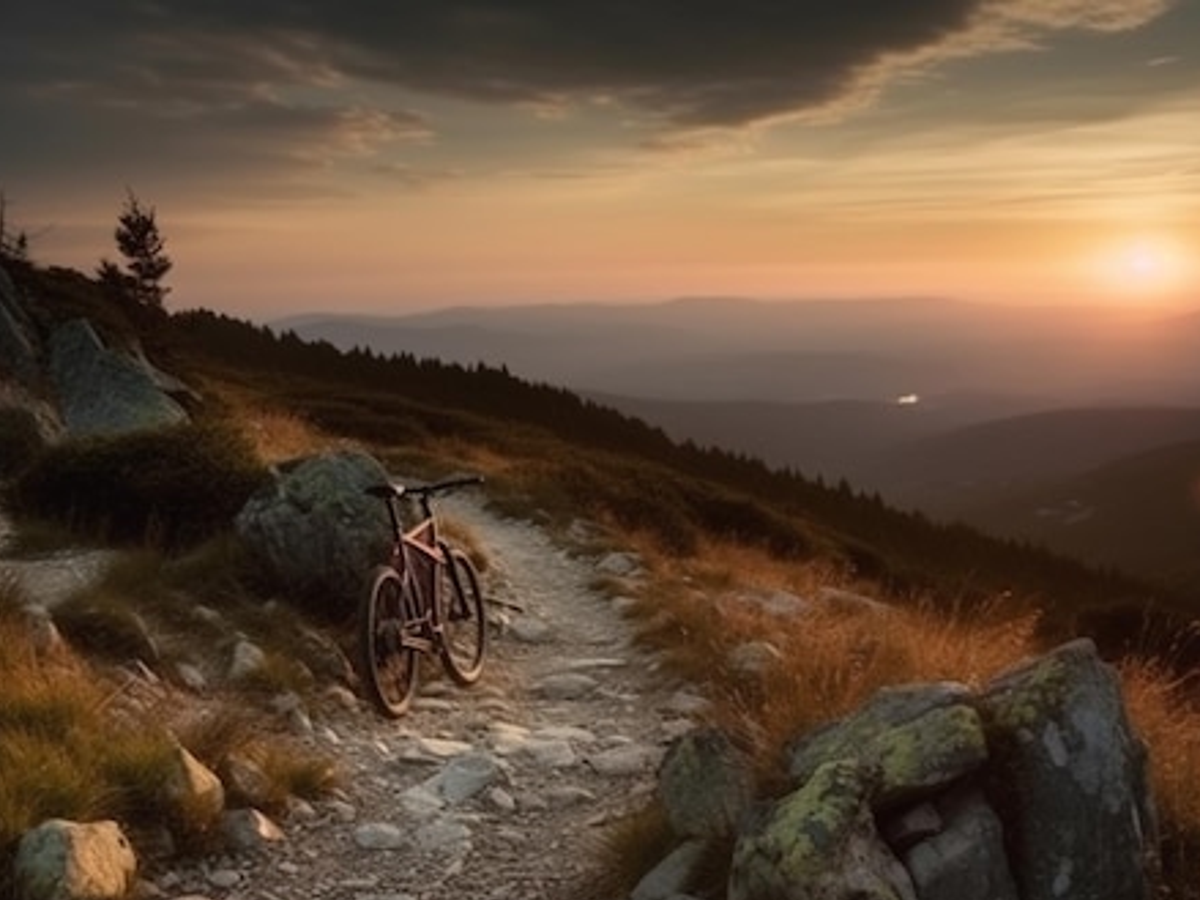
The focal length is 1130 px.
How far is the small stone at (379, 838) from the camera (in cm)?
702.1
